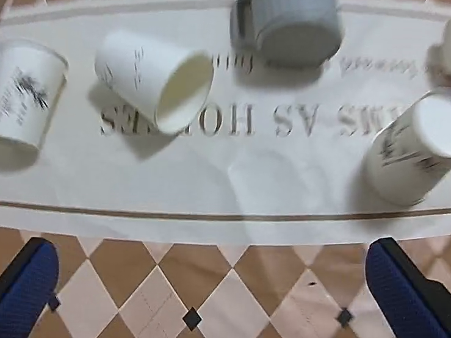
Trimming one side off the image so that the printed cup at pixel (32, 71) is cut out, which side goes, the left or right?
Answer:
Left
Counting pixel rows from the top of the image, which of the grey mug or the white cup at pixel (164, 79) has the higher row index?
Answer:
The white cup
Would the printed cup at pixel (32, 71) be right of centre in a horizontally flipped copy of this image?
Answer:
Yes
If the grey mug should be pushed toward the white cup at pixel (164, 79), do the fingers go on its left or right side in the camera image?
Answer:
Right
